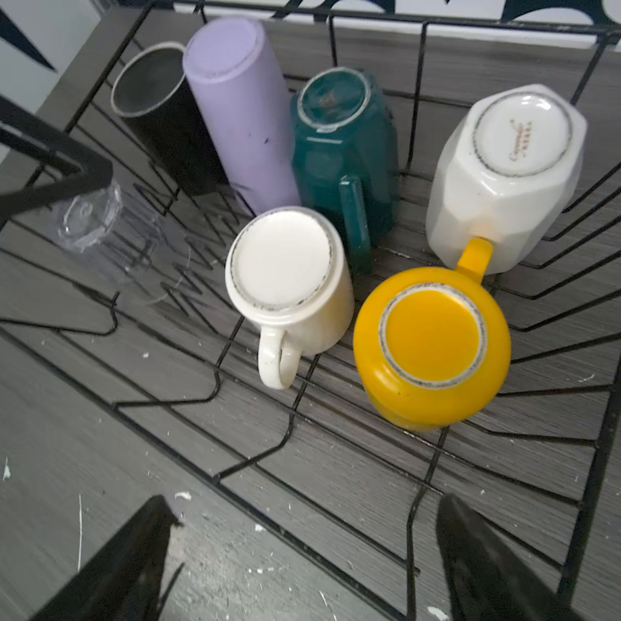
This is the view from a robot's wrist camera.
Scanning the photo from top to bottom, which of the yellow mug @ (432, 335) or the black mug @ (152, 102) would you reach first? Answer in JSON.
=> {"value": "the black mug"}
Moving the black mug @ (152, 102) and the yellow mug @ (432, 335) only sideways so that one eclipses the other as seen from the camera, which gets eclipsed, the yellow mug @ (432, 335) or the black mug @ (152, 102)? Answer in JSON.
=> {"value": "the black mug"}
If the arm picks up objects in order from the right of the image to the left, which does it grab first, the lilac tumbler or the yellow mug @ (432, 335)? Answer in JSON.
=> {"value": "the yellow mug"}
To pan the camera from the yellow mug @ (432, 335) toward the black mug @ (152, 102), which way should it not turn, left or right? Answer in JSON.
=> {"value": "right"}
Moving straight from the camera at a steady speed, which of the black mug @ (152, 102) or the yellow mug @ (432, 335) would be reached sooner? Answer in JSON.
=> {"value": "the yellow mug"}
If y coordinates were measured upward from the bottom edge of the photo, which of the lilac tumbler or the yellow mug @ (432, 335) would have the smaller y? Answer in JSON.
=> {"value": "the yellow mug"}
